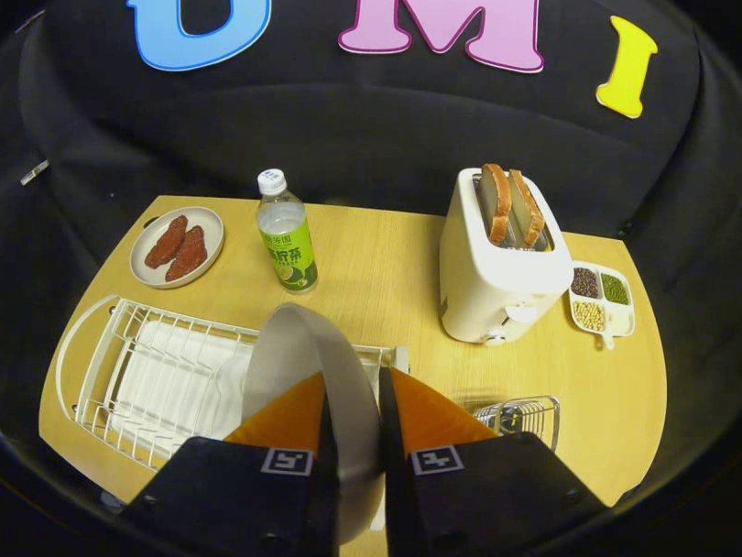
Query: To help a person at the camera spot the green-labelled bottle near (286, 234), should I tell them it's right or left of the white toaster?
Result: left
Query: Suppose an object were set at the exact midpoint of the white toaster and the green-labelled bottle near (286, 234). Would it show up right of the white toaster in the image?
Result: no
